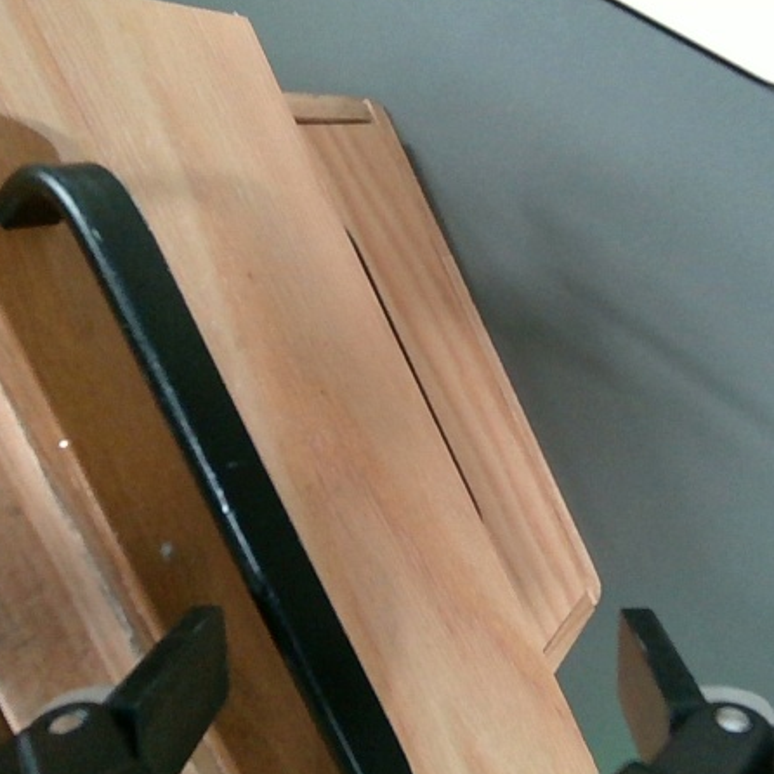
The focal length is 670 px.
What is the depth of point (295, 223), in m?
0.203
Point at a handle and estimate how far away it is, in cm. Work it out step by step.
Position in the image: (205, 460)
Edge pixels: (35, 165), (401, 746)
Span in pixels = √((401 − 35)² + (746 − 165)²) = 687 px
True span ≈ 14.1 cm
Depth = focal length × true span / span in pixels = 670 × 14.1 / 687 = 13.8 cm
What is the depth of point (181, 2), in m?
0.461
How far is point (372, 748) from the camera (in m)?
0.140
